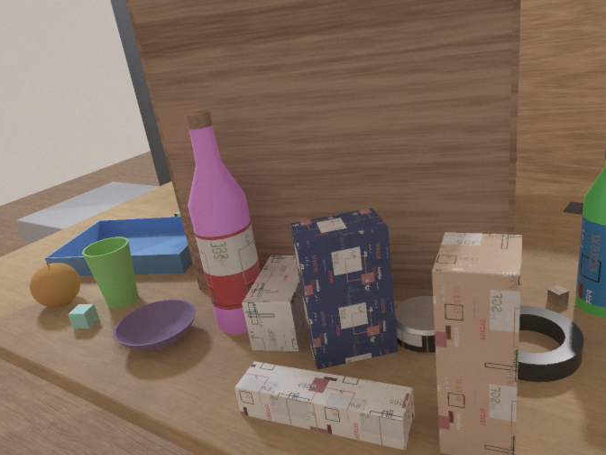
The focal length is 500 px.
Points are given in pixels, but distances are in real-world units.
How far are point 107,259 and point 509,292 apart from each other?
60.4 cm

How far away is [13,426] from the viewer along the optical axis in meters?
1.888

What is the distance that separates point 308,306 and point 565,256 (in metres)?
0.446

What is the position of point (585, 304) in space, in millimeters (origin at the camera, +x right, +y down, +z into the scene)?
(360, 98, 630)

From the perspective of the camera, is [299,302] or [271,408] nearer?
[271,408]

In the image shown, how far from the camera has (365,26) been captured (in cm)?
57.8

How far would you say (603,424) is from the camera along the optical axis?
472 millimetres

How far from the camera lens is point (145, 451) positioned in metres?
1.677

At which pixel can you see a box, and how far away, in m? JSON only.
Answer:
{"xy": [346, 286], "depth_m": 0.569}

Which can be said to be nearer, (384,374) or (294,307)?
(384,374)

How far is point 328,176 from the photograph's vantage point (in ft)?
2.203

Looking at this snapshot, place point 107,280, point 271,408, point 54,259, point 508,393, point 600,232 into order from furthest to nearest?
point 54,259 > point 107,280 > point 600,232 > point 271,408 > point 508,393

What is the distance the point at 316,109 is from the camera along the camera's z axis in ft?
2.094

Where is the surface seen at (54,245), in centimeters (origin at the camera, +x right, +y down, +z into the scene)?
(-55.2, 3.9, 112.5)

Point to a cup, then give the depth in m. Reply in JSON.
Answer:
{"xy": [113, 271], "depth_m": 0.785}

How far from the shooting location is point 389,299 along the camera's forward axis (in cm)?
58.4

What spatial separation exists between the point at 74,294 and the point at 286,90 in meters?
0.505

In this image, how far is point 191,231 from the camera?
30.88 inches

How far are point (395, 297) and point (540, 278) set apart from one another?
0.214 metres
